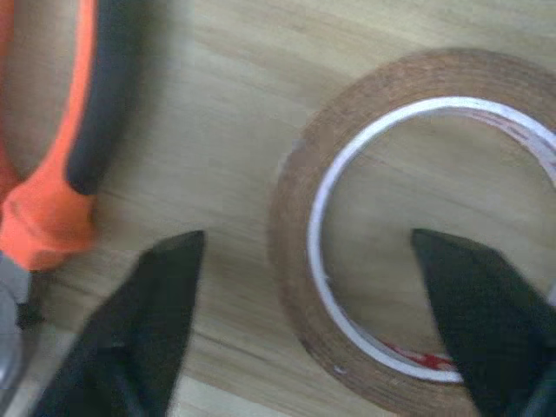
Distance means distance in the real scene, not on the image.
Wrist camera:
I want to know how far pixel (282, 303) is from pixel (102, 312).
2.1 in
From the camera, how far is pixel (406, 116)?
3.9 in
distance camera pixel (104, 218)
4.2 in
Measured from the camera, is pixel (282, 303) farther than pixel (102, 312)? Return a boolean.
true
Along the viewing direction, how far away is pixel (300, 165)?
4.0 in
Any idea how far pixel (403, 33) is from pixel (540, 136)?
2.0 in
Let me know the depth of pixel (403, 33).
3.9 in
